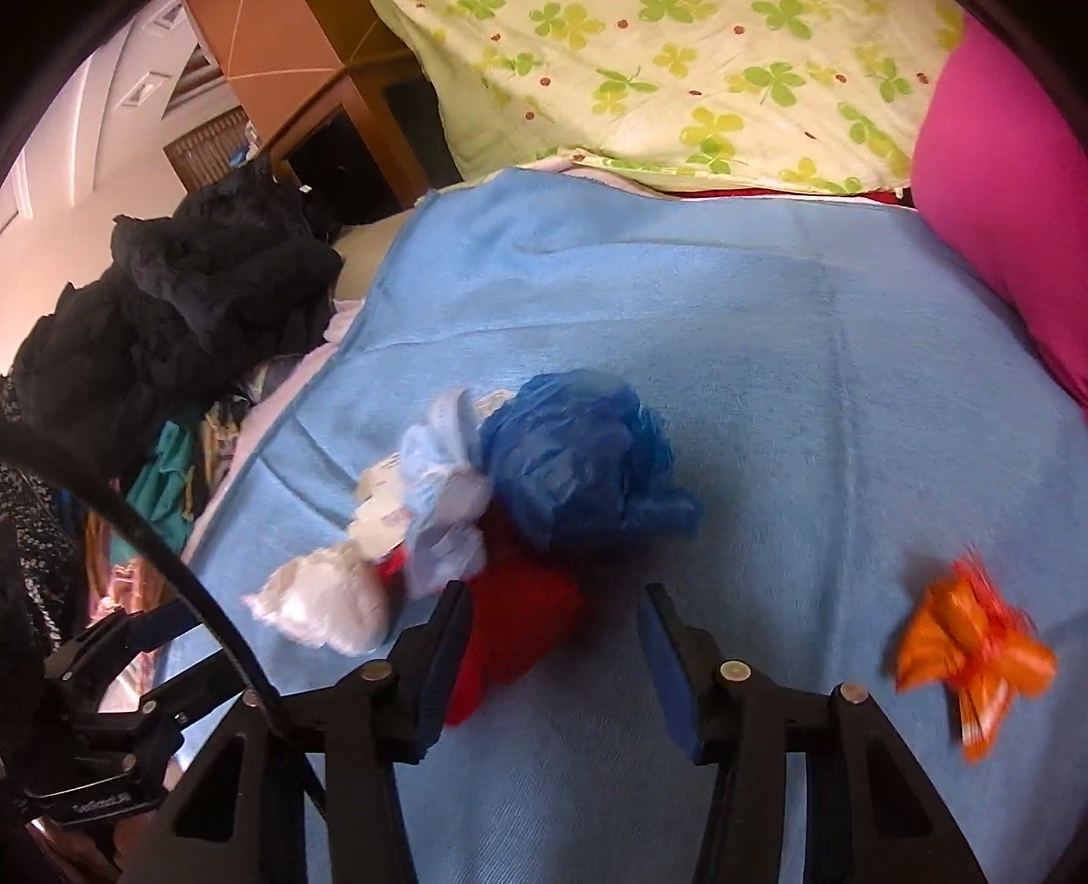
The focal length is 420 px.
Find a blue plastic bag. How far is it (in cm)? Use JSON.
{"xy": [576, 455], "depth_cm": 11.8}
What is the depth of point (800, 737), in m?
0.062
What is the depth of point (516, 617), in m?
0.128
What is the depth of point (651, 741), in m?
0.119
